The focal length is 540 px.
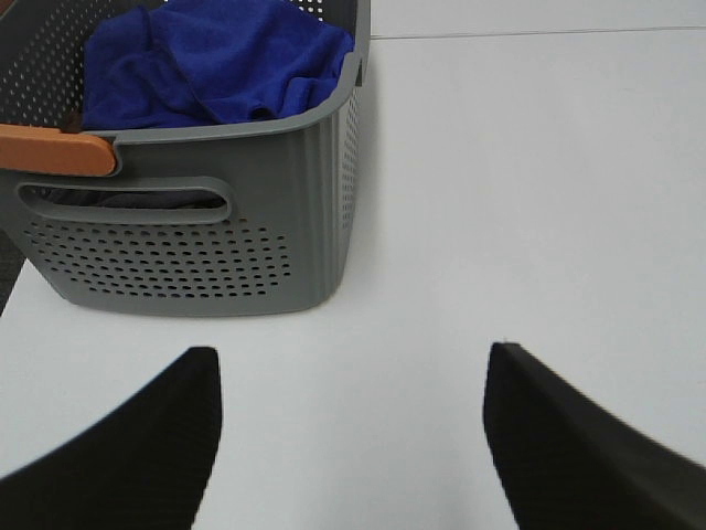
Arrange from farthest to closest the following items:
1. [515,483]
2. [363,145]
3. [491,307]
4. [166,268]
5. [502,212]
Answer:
[363,145] > [502,212] > [491,307] > [166,268] > [515,483]

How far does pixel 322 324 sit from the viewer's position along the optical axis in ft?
1.373

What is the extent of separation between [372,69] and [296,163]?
1.290 ft

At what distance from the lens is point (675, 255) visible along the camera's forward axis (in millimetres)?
457

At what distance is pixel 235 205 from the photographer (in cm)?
31.8

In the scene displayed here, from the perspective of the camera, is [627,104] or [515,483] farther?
[627,104]

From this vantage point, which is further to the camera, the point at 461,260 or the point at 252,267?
the point at 461,260

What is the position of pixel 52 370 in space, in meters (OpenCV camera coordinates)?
(-0.216, 0.093, 0.397)

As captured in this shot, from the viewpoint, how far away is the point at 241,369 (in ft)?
1.296

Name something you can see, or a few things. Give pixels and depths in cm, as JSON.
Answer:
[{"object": "blue towel", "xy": [211, 61], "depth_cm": 51.3}, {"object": "grey basket", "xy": [199, 242], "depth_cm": 34.7}]

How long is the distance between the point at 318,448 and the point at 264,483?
0.039 m

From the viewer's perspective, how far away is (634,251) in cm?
46.0

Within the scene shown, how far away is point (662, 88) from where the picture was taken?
2.016 ft

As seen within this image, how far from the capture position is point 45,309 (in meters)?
0.430

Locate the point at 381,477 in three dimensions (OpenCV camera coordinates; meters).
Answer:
(0.019, 0.149, 0.345)

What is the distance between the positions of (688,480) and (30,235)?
0.378 meters

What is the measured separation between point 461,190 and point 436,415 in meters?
0.223

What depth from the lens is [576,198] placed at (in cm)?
50.3
